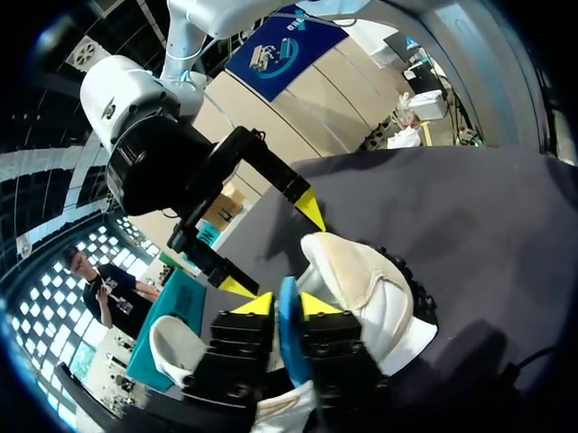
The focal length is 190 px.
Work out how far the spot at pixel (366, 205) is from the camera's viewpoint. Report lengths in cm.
~28.2 centimetres
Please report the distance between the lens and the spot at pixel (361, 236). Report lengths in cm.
~24.8 centimetres
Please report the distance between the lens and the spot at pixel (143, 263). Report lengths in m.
~4.933 metres
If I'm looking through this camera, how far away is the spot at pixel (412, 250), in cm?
~17.0 centimetres
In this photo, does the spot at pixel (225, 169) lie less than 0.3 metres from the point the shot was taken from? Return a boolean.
true
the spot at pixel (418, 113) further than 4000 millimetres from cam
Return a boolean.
false
